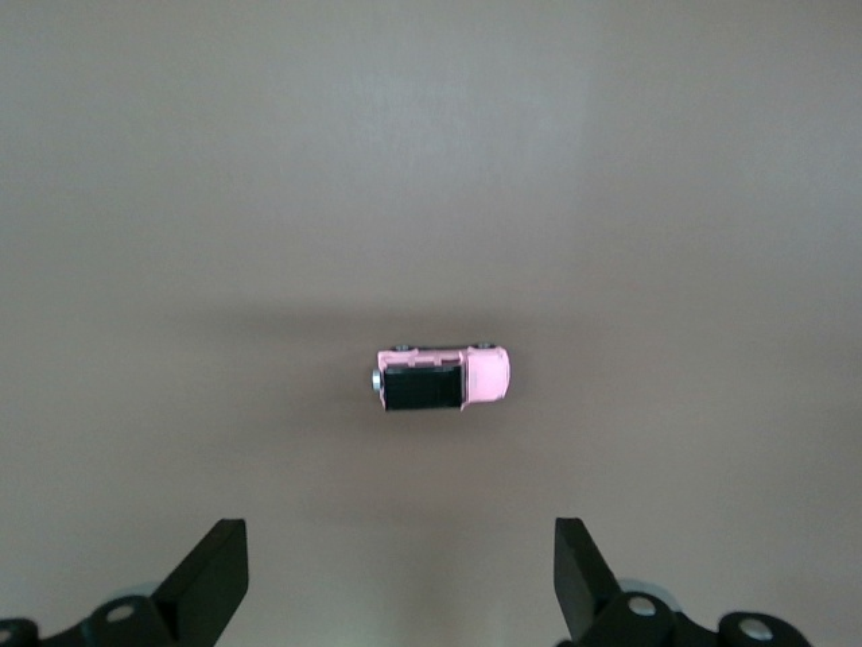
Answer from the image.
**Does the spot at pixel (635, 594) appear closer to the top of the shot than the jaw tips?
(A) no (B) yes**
A

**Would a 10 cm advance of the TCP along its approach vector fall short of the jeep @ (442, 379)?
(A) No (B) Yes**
B

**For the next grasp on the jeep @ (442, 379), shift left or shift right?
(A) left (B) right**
B

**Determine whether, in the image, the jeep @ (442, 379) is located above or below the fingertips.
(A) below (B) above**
B

